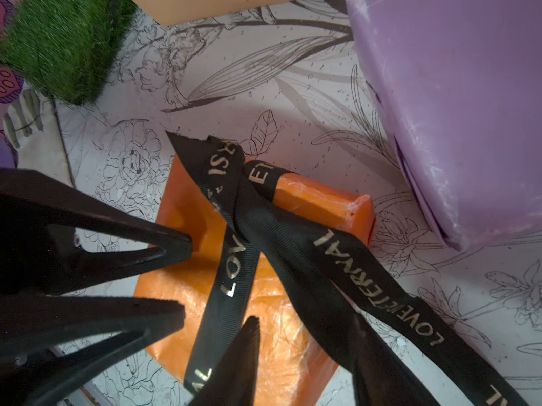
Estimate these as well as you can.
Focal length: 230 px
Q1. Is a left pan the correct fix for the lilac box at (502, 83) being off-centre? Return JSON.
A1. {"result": "no"}

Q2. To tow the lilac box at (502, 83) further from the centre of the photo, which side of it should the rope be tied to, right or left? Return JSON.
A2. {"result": "right"}

